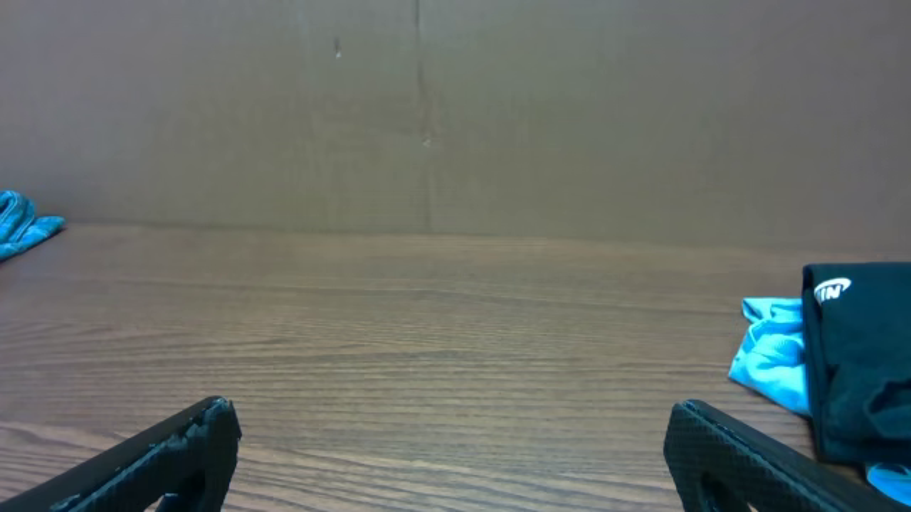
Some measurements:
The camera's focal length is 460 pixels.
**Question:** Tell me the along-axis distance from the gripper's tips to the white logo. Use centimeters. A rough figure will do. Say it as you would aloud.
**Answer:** twenty-four centimetres

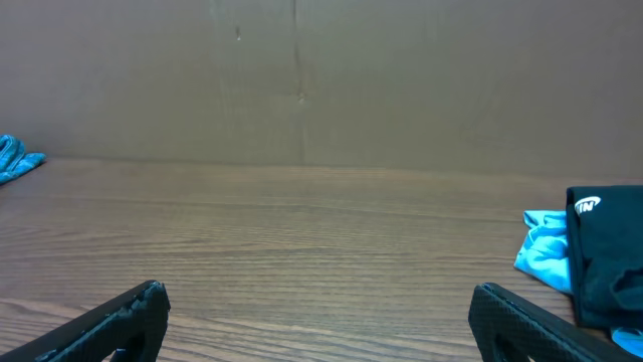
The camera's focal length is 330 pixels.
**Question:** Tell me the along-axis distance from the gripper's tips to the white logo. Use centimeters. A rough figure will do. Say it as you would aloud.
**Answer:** twenty-four centimetres

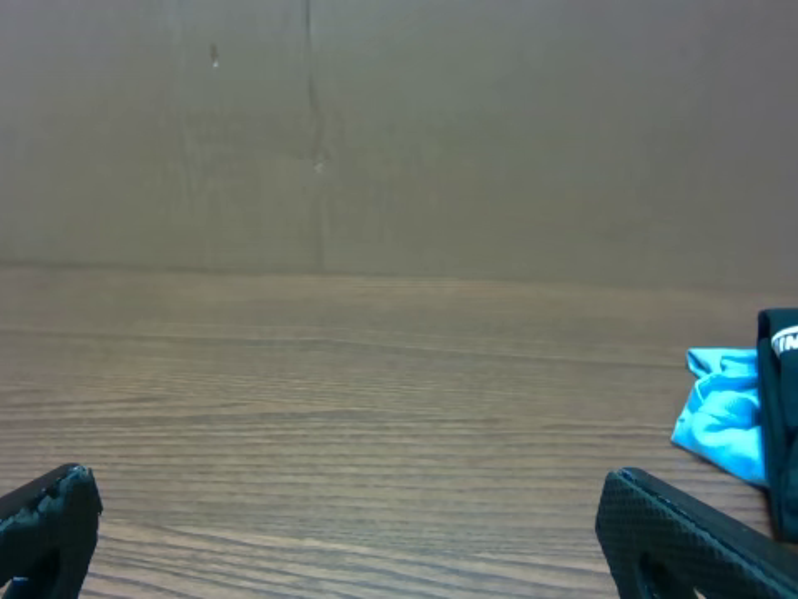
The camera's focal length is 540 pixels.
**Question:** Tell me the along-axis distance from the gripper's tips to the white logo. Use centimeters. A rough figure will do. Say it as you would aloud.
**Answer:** twenty-four centimetres

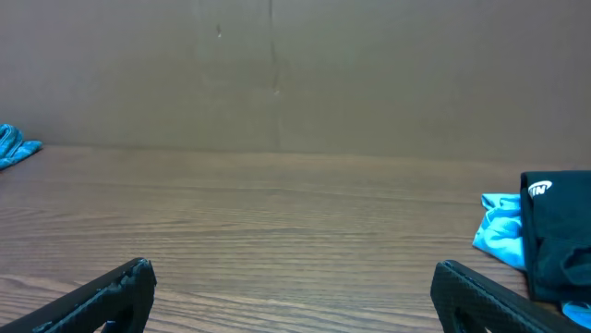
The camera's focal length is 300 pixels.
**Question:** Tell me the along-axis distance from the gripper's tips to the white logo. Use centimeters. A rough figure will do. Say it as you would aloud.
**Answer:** twenty-four centimetres

